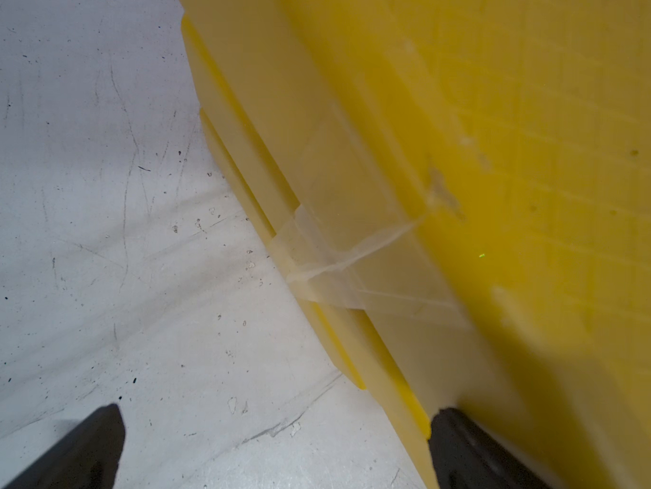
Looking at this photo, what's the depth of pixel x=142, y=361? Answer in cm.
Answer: 24.0 cm
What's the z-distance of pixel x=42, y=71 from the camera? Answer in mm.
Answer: 239 mm
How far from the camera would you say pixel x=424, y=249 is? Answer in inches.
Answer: 2.9 in
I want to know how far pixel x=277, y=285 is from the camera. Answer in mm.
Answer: 274 mm
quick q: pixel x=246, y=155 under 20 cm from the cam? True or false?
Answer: True
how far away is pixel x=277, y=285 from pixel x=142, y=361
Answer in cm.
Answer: 12.2 cm
